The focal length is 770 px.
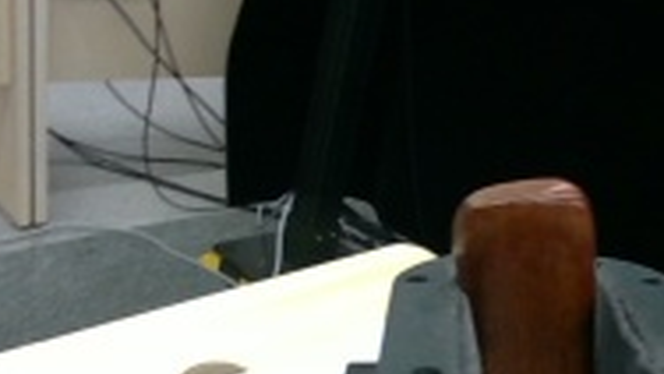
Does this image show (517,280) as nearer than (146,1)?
Yes

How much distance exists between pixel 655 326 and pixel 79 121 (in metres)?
2.345

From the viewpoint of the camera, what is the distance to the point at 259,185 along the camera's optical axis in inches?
67.12

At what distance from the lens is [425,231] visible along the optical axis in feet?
5.109

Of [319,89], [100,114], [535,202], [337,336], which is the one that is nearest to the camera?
[535,202]

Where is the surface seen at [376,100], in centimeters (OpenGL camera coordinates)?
(9.5, 17.3, -158.4)

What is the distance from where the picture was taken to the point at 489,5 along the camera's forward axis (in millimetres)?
1344

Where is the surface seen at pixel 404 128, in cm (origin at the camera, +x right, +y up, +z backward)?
(14.9, 11.5, -154.8)

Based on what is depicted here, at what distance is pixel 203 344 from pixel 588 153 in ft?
3.016

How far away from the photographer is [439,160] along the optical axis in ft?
4.944

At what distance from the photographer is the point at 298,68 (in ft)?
5.170

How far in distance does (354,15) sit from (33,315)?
32.29 inches

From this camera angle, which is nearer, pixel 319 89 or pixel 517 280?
pixel 517 280

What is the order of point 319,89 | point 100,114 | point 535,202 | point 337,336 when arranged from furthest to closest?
point 100,114, point 319,89, point 337,336, point 535,202

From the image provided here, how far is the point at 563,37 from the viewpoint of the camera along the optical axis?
1.248 meters

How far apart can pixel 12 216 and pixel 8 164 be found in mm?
122

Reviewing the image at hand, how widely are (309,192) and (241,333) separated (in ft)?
3.798

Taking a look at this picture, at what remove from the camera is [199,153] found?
2267mm

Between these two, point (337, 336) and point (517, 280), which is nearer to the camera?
point (517, 280)

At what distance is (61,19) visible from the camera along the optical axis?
1.625 metres

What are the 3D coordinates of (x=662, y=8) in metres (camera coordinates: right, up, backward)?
(0.494, 0.270, -1.113)

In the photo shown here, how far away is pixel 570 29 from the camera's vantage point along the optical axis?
4.061ft

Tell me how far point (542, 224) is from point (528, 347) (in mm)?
16
